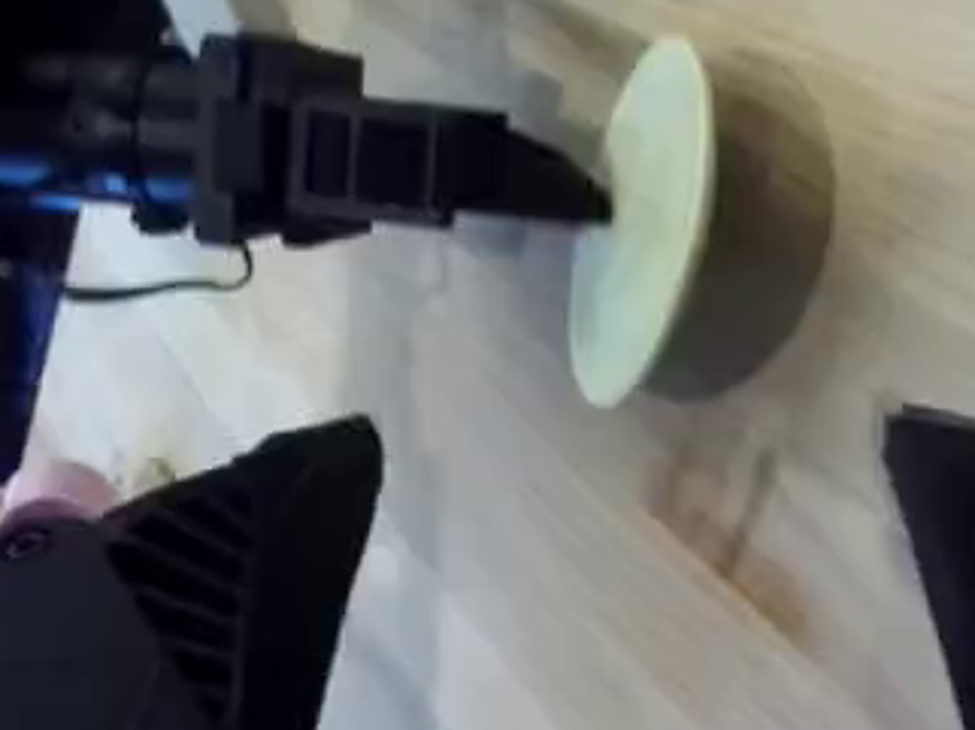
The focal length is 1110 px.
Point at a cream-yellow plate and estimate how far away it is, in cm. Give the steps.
Pixel: (634, 268)
Opposite edges: (602, 403), (690, 44)
Size in the image = sqrt((690 - 602)^2 + (403 - 44)^2) = 370 px
Actual size ≈ 10.8 cm
Distance = focal length * actual size / size in the image = 1110 * 10.8 / 370 = 32.4 cm
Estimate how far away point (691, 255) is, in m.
0.30
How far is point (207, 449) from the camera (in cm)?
60.7
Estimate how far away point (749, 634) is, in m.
0.34
